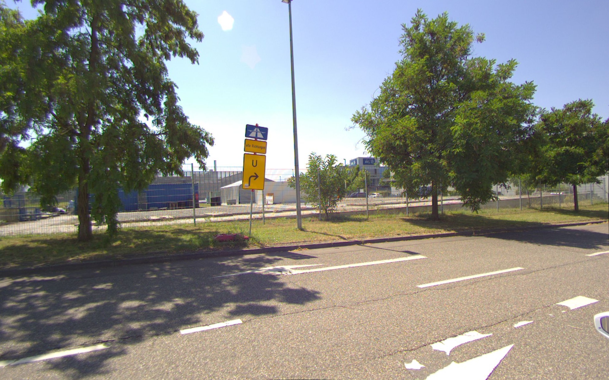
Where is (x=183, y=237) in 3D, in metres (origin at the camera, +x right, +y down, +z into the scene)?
(-3.25, 1.15, 8.25)

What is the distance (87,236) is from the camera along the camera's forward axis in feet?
25.6

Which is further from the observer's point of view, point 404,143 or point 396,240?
point 404,143

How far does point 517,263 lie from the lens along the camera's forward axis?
659 cm

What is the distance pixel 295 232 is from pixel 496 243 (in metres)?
5.76

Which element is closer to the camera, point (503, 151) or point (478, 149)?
point (478, 149)

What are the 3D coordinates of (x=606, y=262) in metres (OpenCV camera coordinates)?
(6.53, 1.46, 6.80)

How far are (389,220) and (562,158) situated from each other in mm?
14702

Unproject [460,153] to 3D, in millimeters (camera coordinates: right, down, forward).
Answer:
(5694, -1391, 11556)

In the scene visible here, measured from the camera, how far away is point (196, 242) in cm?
754

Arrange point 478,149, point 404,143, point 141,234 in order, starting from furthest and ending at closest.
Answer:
point 404,143, point 478,149, point 141,234

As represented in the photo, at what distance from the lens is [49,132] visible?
24.4ft

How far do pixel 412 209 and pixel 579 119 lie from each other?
37.6 feet

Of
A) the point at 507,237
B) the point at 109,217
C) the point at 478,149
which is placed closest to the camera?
the point at 109,217

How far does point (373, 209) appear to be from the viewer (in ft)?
52.3

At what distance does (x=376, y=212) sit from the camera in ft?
48.7

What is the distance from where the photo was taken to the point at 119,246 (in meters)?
7.05

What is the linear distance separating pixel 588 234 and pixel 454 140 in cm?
568

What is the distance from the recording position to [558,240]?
9611 mm

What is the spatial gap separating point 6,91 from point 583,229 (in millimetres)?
18152

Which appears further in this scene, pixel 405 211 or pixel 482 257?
pixel 405 211

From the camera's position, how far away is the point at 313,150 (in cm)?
1477

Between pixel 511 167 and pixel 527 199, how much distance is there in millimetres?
14994
